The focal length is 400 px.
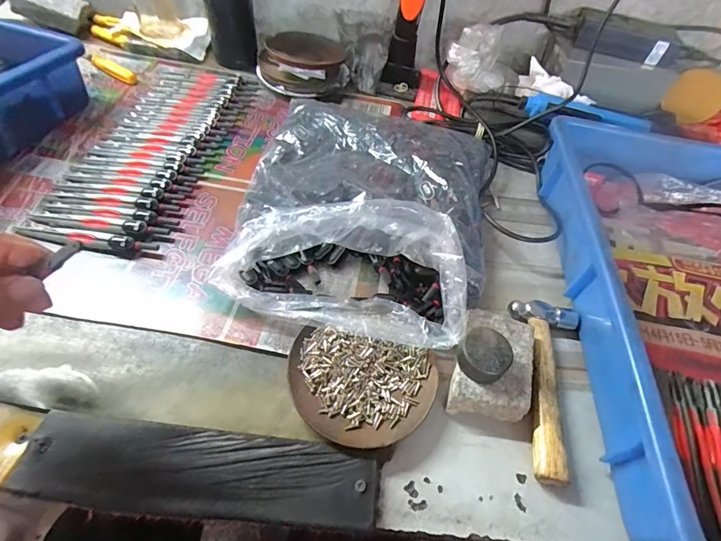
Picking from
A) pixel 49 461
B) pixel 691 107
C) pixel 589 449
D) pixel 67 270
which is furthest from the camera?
pixel 691 107

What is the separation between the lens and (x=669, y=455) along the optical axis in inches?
9.29

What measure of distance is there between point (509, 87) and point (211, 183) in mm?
439

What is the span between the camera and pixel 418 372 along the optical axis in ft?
1.056

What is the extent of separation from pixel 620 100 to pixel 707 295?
0.312 metres

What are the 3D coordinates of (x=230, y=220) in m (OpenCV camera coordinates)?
(-0.133, -0.052, 0.416)

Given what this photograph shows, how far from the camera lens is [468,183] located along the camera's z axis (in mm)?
428

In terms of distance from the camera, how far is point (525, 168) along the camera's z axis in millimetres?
514

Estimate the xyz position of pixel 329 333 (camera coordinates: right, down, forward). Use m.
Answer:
(-0.024, 0.051, 0.331)

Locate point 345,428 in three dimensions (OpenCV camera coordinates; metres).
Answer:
(-0.010, 0.113, 0.295)

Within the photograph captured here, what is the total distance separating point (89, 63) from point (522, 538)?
28.45 inches

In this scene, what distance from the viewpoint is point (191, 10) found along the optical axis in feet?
1.990

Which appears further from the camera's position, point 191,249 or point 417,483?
point 191,249

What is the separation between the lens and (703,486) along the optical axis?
0.269m

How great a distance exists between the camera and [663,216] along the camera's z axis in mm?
451

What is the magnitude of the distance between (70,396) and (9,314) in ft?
0.355

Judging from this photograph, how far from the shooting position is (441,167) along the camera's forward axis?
1.406 ft

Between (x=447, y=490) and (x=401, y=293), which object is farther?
(x=401, y=293)

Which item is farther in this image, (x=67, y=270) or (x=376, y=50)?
(x=376, y=50)

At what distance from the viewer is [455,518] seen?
27.7cm

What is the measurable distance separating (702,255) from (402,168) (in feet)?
1.177

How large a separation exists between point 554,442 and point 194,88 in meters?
0.581

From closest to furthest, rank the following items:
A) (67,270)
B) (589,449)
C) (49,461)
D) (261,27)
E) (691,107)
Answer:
(49,461)
(589,449)
(67,270)
(691,107)
(261,27)
